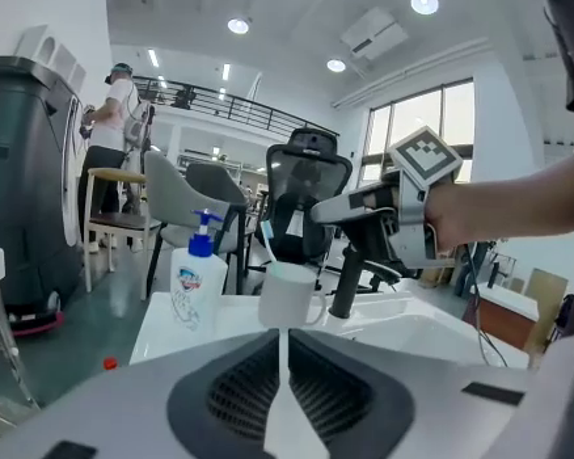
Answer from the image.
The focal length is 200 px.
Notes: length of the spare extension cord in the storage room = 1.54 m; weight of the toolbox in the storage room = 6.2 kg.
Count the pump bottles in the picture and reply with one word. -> One
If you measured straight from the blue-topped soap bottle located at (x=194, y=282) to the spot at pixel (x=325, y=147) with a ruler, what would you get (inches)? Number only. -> 43.3
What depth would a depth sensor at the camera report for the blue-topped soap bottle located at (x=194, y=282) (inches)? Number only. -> 8.4
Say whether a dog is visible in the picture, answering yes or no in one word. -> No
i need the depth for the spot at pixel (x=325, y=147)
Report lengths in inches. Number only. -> 43.6
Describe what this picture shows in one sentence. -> A wide-angle view of a bright, high-ceilinged workspace shows a pump bottle and a white mug near a white sink, with a person's arm reaching in with a hand-held device, chairs behind, and someone standing at the left.
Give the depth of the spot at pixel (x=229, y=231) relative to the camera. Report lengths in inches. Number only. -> 35.5
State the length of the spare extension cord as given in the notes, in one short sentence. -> The spare extension cord is 1.54 m long.
